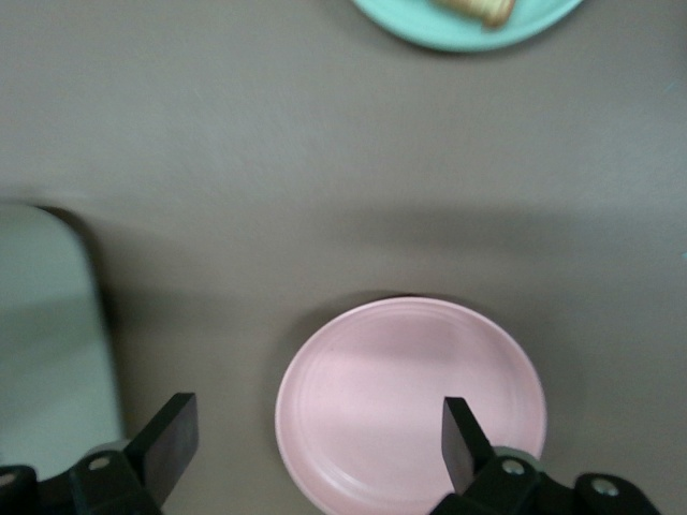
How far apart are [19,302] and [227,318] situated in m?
0.131

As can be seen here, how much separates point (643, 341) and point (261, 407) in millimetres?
305

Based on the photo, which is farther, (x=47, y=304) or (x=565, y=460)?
(x=565, y=460)

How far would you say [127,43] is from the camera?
0.290 metres

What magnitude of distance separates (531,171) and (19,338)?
34.3cm

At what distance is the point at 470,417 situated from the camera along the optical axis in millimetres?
132

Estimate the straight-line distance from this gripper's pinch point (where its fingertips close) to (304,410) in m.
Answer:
0.177

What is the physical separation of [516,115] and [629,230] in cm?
11.9

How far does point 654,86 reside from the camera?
0.282 meters

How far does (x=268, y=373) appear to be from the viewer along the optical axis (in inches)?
13.20

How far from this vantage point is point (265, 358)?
0.333 metres

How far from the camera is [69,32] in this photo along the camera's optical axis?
0.953ft

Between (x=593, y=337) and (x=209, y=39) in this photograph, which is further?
(x=593, y=337)

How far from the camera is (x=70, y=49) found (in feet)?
0.960

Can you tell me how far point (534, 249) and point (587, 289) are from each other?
52mm

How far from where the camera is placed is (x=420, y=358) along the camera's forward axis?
1.063 ft

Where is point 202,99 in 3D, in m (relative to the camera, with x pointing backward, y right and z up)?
(-0.296, -0.103, 0.117)

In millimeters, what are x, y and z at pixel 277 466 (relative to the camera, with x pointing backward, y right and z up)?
(-352, -59, -174)

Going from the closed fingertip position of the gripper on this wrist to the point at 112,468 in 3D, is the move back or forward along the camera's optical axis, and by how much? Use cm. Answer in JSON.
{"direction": "back", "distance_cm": 6.1}

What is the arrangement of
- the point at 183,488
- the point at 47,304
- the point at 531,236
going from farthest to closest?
1. the point at 183,488
2. the point at 531,236
3. the point at 47,304

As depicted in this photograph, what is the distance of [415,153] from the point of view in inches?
11.70

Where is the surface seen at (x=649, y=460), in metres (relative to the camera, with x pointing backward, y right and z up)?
(-0.335, 0.246, -0.161)

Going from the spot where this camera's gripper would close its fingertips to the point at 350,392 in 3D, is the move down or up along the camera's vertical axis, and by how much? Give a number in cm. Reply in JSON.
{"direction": "down", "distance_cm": 4.1}

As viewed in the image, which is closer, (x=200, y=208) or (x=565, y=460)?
(x=200, y=208)

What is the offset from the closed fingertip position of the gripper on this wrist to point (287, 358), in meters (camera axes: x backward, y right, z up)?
(-0.168, -0.037, -0.015)

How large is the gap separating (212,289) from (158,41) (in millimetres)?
181

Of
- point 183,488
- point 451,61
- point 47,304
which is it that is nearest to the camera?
point 47,304
